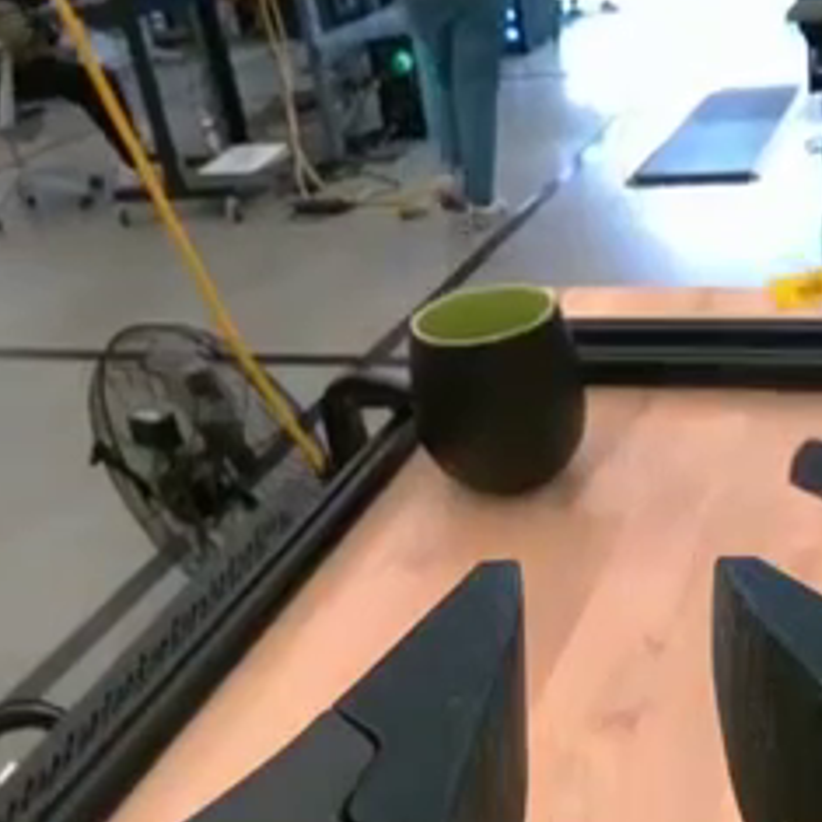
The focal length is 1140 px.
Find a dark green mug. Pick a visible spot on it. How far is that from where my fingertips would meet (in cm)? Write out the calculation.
Where the fingertips would meet: at (611, 594), depth ≈ 11.0 cm
Dark green mug: at (501, 404), depth ≈ 63.0 cm
Forward = object depth - fingertip depth = 63.0 - 11.0 = 52.0 cm
Right of the fingertips ≈ -1.2 cm
Down from the fingertips ≈ -1.5 cm
Distance = sqrt(forward^2 + right^2 + down^2) = sqrt(52.0^2 + (-1.2)^2 + (-1.5)^2) = 52.0 cm
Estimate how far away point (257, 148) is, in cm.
477.5
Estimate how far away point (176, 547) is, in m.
1.98
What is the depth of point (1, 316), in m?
3.81
